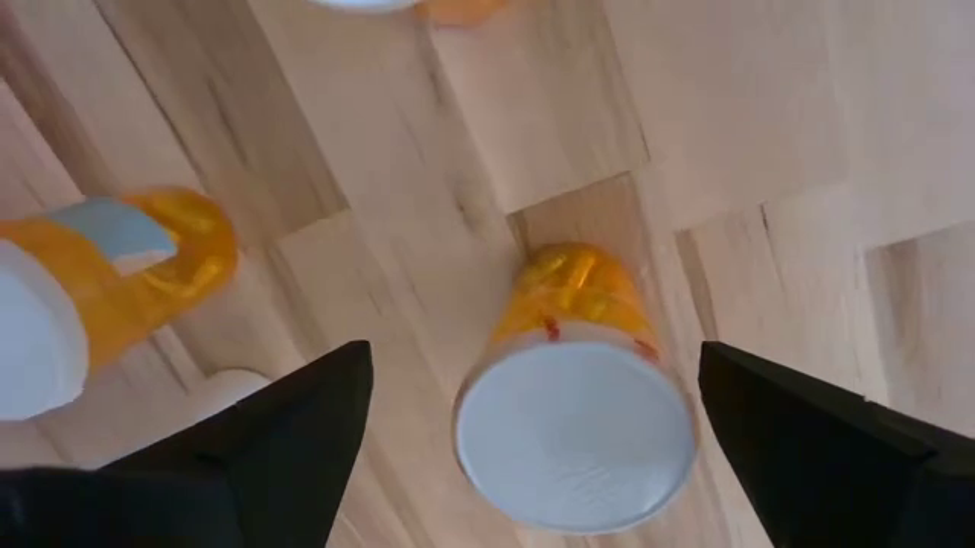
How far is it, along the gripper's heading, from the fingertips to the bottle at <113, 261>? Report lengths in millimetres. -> 17
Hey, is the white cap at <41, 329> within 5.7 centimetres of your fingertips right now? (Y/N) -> N
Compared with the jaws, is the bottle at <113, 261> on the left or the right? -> left
